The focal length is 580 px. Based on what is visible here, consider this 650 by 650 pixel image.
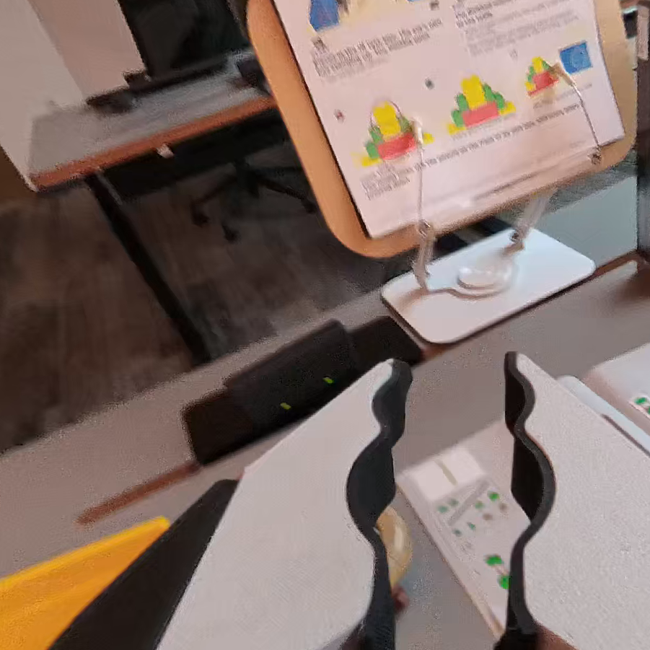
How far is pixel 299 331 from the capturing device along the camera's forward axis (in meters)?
0.739

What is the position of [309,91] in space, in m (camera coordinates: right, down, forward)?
(-0.003, -0.186, 0.532)

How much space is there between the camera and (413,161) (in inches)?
21.54

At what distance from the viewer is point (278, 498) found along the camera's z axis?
0.092 m

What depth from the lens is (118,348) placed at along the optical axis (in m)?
2.476

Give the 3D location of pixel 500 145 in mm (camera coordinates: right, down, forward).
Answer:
(169, -165, 554)

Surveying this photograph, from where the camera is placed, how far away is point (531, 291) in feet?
2.109

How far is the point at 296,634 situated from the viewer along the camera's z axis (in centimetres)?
6.8

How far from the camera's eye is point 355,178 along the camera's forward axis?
1.778 ft

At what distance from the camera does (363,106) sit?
0.539m

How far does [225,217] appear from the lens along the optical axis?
10.851 feet
